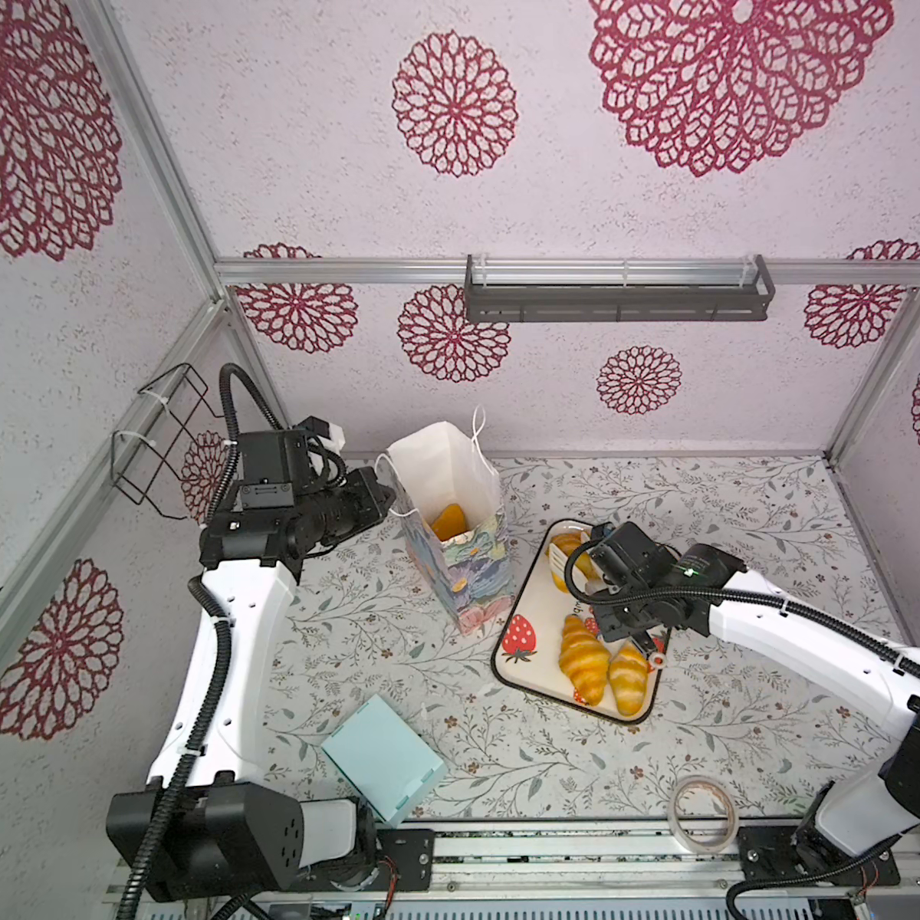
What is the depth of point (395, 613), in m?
0.998
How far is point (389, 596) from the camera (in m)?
1.024
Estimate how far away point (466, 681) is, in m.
0.924
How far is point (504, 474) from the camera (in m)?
1.209
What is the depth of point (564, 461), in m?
1.237
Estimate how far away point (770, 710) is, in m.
0.894
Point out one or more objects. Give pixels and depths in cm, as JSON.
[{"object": "bread inside bag", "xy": [452, 520], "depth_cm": 104.2}, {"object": "floral paper bag", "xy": [443, 480], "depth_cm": 101.7}]
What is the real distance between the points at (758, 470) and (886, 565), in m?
0.306
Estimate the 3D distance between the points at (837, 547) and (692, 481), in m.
0.303
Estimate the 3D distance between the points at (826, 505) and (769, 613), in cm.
74.8
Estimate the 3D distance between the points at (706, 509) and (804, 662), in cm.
67.7
